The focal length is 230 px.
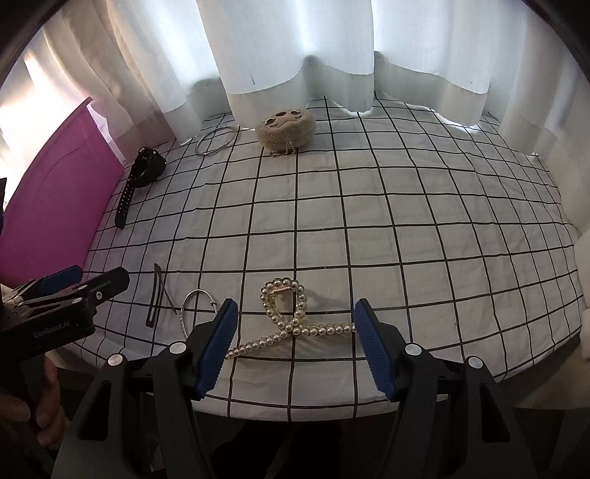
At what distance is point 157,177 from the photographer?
28.5cm

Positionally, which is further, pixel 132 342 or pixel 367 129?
pixel 367 129

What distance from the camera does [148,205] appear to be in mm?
274

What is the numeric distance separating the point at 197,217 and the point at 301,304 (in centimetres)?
15.7

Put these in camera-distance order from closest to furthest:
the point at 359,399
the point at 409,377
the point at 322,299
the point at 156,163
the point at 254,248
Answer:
the point at 409,377 < the point at 359,399 < the point at 322,299 < the point at 254,248 < the point at 156,163

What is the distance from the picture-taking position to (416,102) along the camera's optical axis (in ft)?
0.920

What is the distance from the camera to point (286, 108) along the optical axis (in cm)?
27.4

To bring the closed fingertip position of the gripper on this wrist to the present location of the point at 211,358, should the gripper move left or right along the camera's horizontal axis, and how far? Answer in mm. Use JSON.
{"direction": "left", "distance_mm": 33}

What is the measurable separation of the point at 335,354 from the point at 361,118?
0.309m

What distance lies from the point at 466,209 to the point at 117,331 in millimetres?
415

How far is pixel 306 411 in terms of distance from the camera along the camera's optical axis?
13.2 cm

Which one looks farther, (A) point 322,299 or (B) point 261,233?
(B) point 261,233

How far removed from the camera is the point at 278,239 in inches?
8.35

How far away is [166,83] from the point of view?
0.229 metres

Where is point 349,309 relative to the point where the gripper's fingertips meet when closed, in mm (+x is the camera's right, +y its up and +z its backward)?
(42, -10, -44)

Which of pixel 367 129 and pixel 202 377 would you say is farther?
pixel 367 129

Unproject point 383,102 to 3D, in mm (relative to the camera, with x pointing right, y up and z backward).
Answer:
(148, 252, -303)

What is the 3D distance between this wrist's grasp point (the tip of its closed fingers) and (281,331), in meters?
0.045

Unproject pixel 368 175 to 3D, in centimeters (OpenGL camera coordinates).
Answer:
(8.0, 8.2, -23.0)

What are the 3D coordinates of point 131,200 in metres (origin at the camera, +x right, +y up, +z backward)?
(-0.268, 0.082, -0.292)

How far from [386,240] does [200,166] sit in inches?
10.37

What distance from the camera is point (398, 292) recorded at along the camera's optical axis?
0.172 meters

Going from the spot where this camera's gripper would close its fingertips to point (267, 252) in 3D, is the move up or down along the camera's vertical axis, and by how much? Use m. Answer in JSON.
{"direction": "up", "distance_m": 0.035}

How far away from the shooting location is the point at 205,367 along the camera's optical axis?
0.223 ft

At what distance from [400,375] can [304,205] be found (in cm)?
18.6

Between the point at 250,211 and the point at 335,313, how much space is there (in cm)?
13.4

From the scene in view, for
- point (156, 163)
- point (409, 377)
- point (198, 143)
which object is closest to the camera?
point (409, 377)
